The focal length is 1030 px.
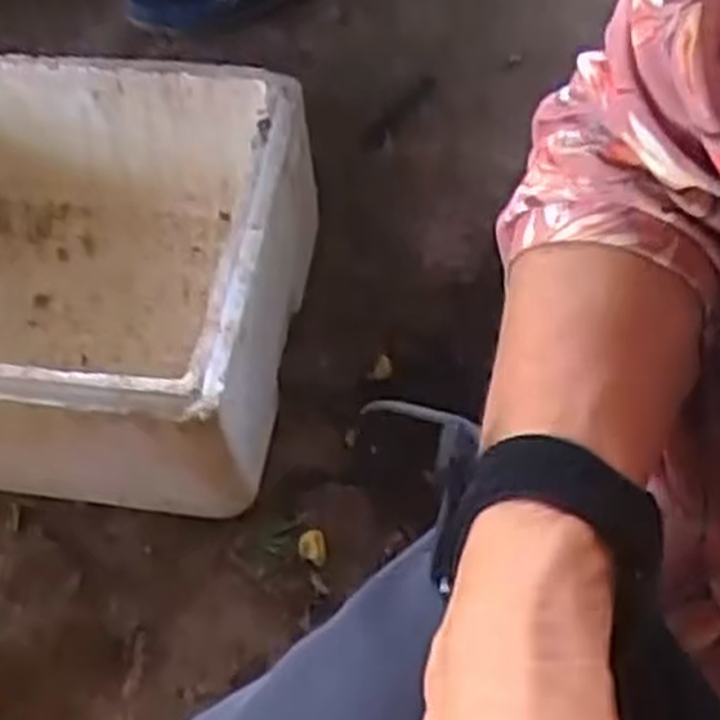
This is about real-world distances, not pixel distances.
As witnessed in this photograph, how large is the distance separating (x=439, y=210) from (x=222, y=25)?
15.42 inches

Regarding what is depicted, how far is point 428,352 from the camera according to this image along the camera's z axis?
88.9 centimetres

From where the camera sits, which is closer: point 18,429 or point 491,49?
point 18,429

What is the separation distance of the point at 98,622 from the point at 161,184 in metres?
0.410

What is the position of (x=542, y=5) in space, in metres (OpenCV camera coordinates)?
(0.200, -0.387, 1.179)

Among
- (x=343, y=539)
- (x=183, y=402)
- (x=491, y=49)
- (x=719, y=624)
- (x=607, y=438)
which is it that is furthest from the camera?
(x=491, y=49)

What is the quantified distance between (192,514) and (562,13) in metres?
0.704

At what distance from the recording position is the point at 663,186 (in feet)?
1.013

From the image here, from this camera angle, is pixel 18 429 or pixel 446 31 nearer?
pixel 18 429

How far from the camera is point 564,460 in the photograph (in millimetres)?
257

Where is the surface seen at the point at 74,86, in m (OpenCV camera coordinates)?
(-0.246, -0.233, 0.894)

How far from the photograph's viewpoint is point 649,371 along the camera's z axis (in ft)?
0.946

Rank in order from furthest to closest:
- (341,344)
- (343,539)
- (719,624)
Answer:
(341,344), (343,539), (719,624)

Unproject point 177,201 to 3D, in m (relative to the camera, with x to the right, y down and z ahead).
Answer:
(-0.173, -0.148, 0.977)

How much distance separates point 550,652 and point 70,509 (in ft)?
2.258

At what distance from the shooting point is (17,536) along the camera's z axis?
83.3cm

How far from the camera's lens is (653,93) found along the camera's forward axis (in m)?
0.305

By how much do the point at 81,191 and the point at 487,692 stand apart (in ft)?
2.874

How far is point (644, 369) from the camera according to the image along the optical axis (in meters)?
0.289

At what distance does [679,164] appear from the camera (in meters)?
0.299

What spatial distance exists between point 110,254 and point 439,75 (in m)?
0.403

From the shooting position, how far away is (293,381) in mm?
904
